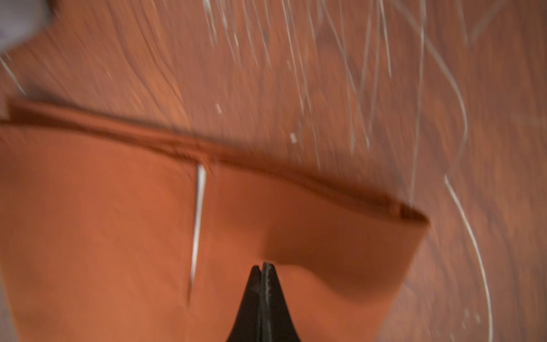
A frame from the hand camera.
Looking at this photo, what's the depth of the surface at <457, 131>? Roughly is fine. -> 88 mm
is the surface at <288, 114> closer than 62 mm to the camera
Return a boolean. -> False
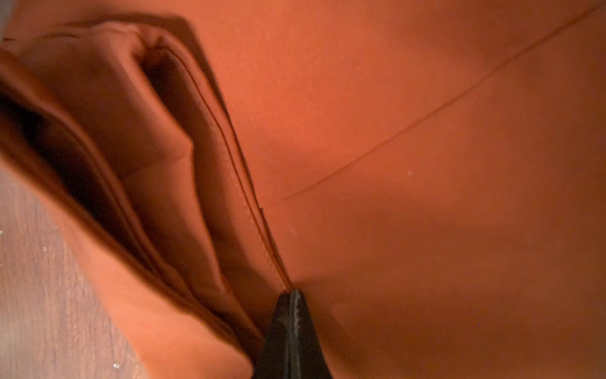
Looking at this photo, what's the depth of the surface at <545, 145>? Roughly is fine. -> 69 mm
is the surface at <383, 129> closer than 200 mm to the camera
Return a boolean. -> True
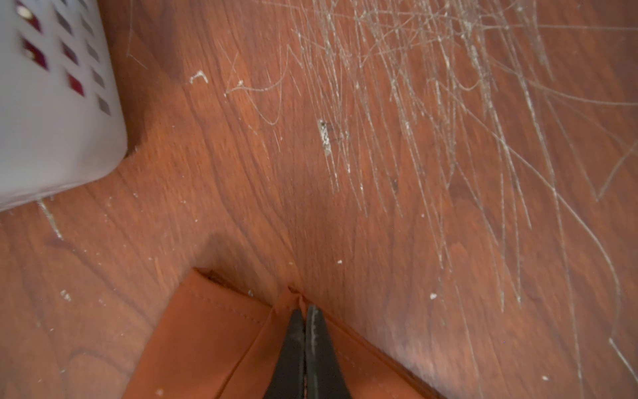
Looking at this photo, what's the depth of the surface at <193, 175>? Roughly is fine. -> 106 mm
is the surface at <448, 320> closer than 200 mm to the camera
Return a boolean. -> True
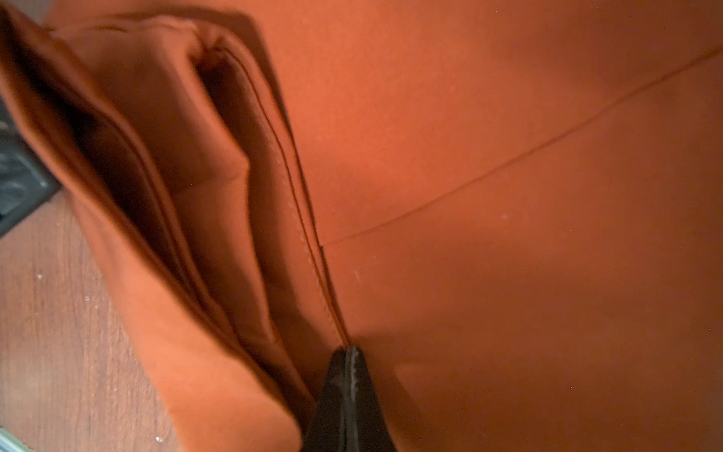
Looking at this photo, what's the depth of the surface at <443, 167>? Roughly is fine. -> 75 mm
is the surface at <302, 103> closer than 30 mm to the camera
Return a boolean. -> False
